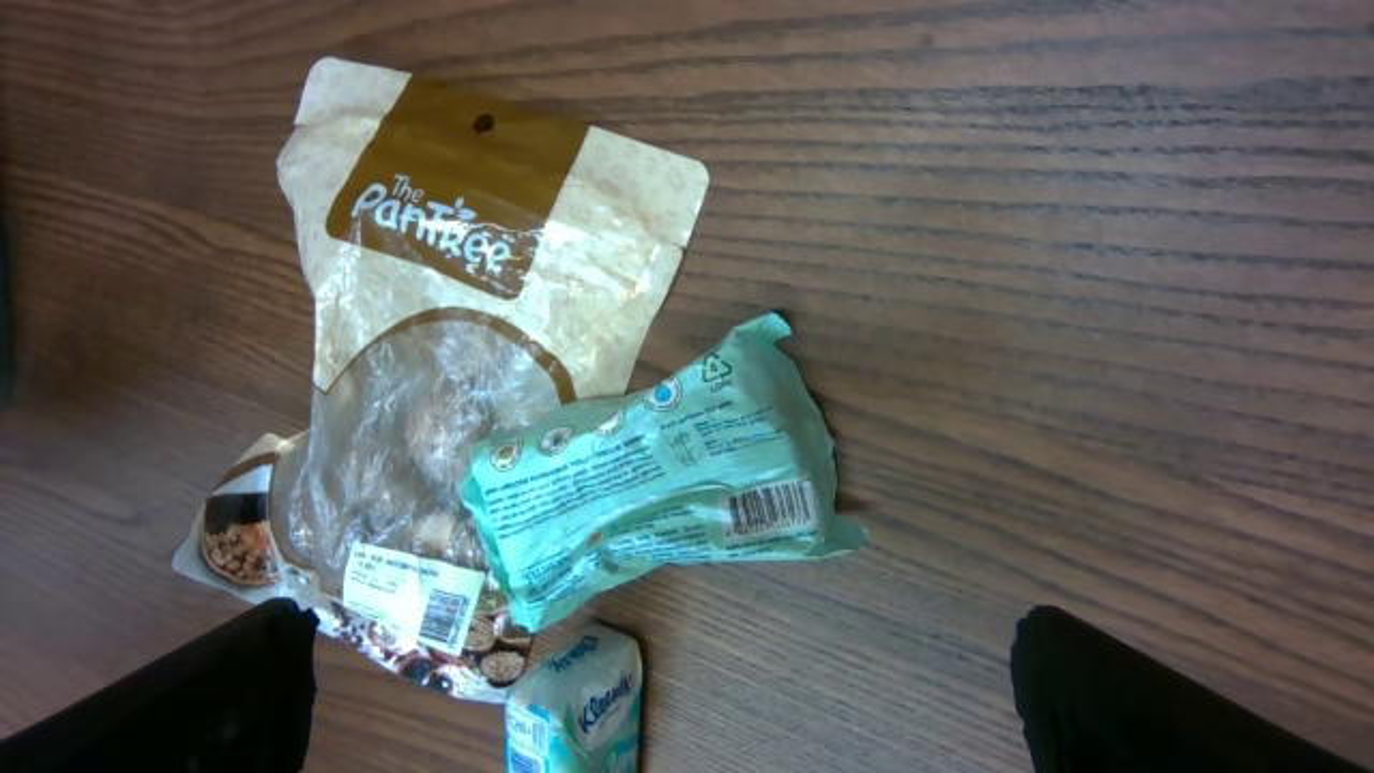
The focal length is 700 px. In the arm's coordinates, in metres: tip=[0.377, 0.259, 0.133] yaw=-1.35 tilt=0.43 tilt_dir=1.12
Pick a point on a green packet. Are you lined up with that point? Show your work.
Green packet: pixel (675, 473)
Spot straight below the gripper: (826, 427)
Offset right in the image ≈ -0.043 m
Offset up in the image ≈ -0.014 m
Image right, in the arm's axes = (cos(yaw), sin(yaw)) = (cos(-1.35), sin(-1.35)) = (0.219, -0.976)
Image up, in the arm's axes = (-sin(yaw), cos(yaw)) = (0.976, 0.219)
Move = offset right · image right + offset up · image up = -0.043 · (0.219, -0.976) + (-0.014) · (0.976, 0.219) = (-0.023, 0.039) m
New position = tip + move = (0.377, 0.259) + (-0.023, 0.039) = (0.354, 0.298) m
Length of the move = √((-0.023)² + 0.039²) = 0.045 m
Lined up (within 0.02 m)? 0.045 ≥ 0.02, so no
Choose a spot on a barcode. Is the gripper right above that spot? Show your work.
Barcode: pixel (776, 507)
Spot straight below the gripper: (826, 427)
Offset right in the image ≈ -0.011 m
Offset up in the image ≈ -0.023 m
Image right, in the arm's axes = (cos(yaw), sin(yaw)) = (cos(-1.35), sin(-1.35)) = (0.219, -0.976)
Image up, in the arm's axes = (-sin(yaw), cos(yaw)) = (0.976, 0.219)
Move = offset right · image right + offset up · image up = -0.011 · (0.219, -0.976) + (-0.023) · (0.976, 0.219) = (-0.025, 0.006) m
New position = tip + move = (0.377, 0.259) + (-0.025, 0.006) = (0.352, 0.265) m
Length of the move = √((-0.025)² + 0.006²) = 0.026 m
Lined up (within 0.02 m)? 0.026 ≥ 0.02, so no
